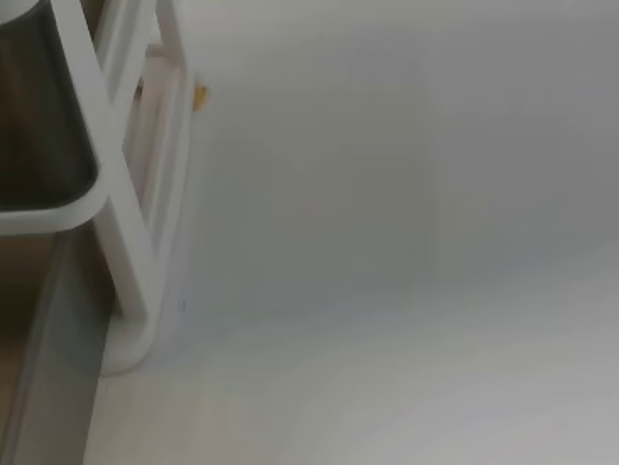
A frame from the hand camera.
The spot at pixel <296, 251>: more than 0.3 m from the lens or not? Yes.
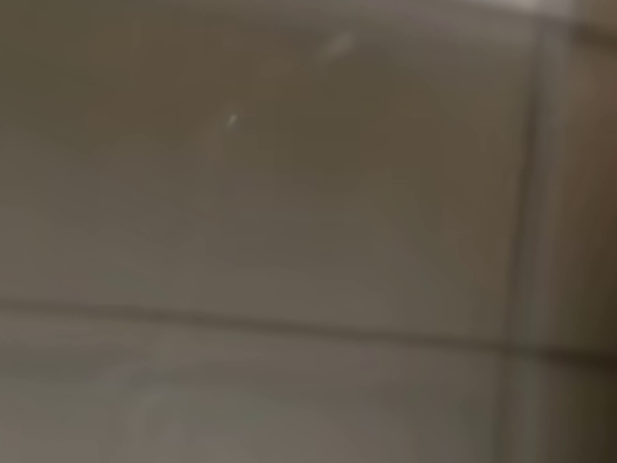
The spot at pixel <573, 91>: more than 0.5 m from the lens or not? No.
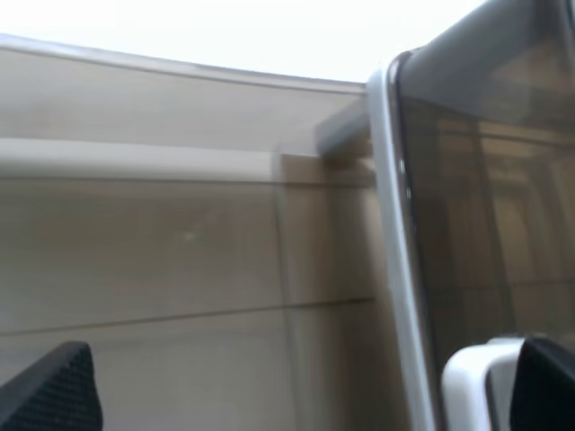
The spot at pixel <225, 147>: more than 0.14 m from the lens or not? Yes.
